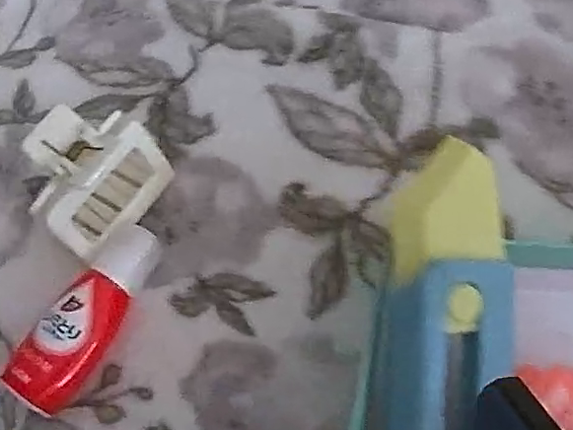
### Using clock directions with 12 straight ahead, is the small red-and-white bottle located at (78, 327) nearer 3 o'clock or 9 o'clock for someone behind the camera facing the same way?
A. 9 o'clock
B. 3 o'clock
A

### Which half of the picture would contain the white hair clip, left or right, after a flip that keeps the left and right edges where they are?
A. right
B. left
B

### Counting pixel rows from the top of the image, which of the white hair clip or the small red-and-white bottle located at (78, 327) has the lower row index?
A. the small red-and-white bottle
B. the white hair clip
B

